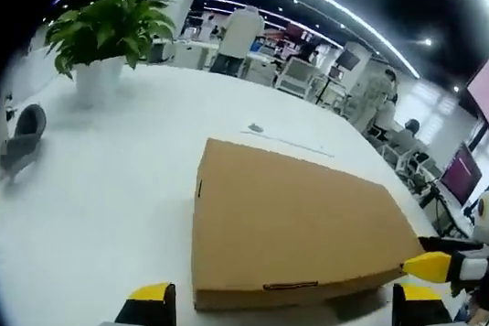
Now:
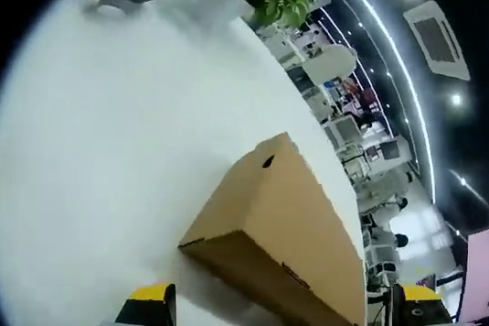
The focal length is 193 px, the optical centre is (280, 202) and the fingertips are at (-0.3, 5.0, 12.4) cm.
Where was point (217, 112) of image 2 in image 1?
[158, 163]
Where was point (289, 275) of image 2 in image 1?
[284, 289]
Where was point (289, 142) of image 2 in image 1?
[218, 145]
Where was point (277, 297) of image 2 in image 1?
[299, 302]
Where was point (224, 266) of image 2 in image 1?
[230, 307]
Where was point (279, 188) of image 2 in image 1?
[227, 199]
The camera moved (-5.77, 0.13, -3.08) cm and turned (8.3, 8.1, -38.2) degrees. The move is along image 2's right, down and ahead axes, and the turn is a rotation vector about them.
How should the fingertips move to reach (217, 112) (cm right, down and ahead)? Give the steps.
Same point in image 1: (158, 163)
Lens distortion: too large to triangulate
Estimated depth ≈ 27.1 cm
Right of the camera ≈ -9.9 cm
Down from the camera ≈ -14.2 cm
Offset = (right, down, depth) - fingertips = (-9.9, -14.2, 27.1) - (-0.3, 5.0, 12.4) = (-9.6, -19.2, 14.7) cm
Is that point where the fingertips would close? no
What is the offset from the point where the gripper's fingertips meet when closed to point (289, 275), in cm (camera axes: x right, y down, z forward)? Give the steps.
Same point in image 1: (284, 289)
Lens distortion: small
Without the rotation = (284, 289) rotated by (-8.3, -8.1, 38.2) degrees = (187, 299)
Disparity in x = 187 - 289 = -102 px
Pixels from centre = 187 - 280 = -93 px
Depth = (focal length × move right - pixels from centre × move ahead) / disparity = (193 × (-5.77) - (-93) × (-3.08)) / (-102) = (-1113.61 - 286.44) / (-102) = -1400.05 / (-102) = 13.7 cm
Right of the camera ≈ 0.6 cm
Down from the camera ≈ 5.4 cm
Offset = (right, down, depth) - fingertips = (0.6, 5.4, 13.7) - (-0.3, 5.0, 12.4) = (0.9, 0.4, 1.3) cm
Is that point where the fingertips would close? maybe
